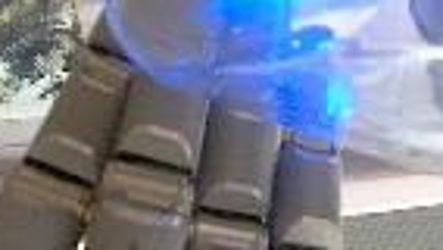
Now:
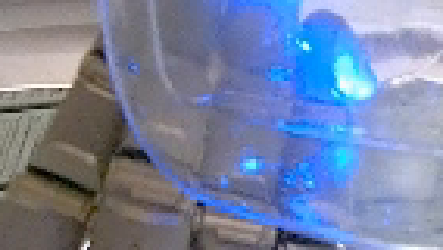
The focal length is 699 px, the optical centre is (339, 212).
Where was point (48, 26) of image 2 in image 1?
hidden
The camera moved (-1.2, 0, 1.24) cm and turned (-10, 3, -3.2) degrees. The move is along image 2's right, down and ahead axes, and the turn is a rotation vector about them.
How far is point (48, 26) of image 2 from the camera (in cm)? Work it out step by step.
Match in image 1: hidden, so can't triangulate
Depth by eye ≈ 79.6 cm
